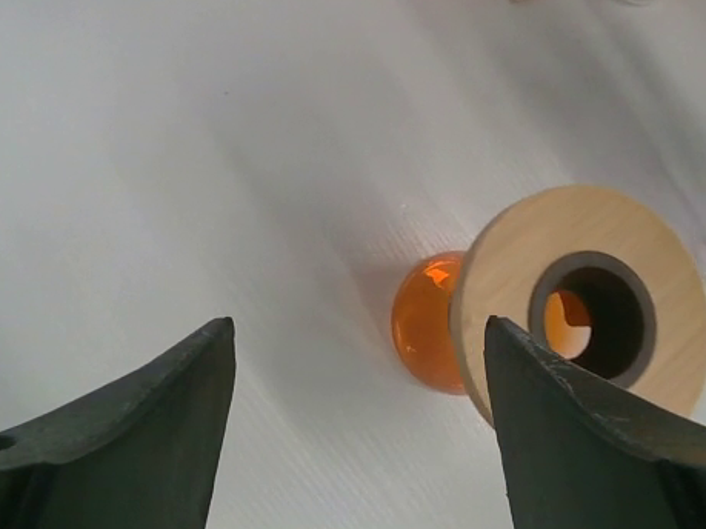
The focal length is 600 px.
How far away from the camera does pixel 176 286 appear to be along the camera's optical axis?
1.141ft

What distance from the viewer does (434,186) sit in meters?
0.393

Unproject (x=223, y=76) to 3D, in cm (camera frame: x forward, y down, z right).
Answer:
(37.0, -11.8, -8.0)

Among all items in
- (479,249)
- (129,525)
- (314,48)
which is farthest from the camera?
(314,48)

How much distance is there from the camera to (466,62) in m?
0.410

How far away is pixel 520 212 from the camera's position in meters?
0.249

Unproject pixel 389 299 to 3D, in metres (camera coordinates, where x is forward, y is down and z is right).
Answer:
(0.376, 0.021, 0.023)

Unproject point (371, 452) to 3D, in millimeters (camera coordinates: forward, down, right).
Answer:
(362, 113, 11)

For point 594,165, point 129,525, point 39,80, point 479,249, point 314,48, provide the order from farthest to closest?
point 594,165 > point 314,48 > point 39,80 > point 479,249 > point 129,525

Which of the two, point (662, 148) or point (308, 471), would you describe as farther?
point (662, 148)

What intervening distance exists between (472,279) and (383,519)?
0.191 metres

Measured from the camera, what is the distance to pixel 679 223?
0.434 m

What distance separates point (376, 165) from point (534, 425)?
0.296 metres

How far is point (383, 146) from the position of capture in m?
0.388

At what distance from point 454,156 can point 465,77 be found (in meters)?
0.058

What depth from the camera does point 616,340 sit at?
263mm

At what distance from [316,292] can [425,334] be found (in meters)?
0.072

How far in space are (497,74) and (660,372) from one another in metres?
0.244

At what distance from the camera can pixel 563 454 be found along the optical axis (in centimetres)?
9.0

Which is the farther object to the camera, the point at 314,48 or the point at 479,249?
the point at 314,48

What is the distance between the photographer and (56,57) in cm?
34.9

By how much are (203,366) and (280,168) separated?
26.4cm

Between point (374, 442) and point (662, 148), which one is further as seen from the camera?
point (662, 148)
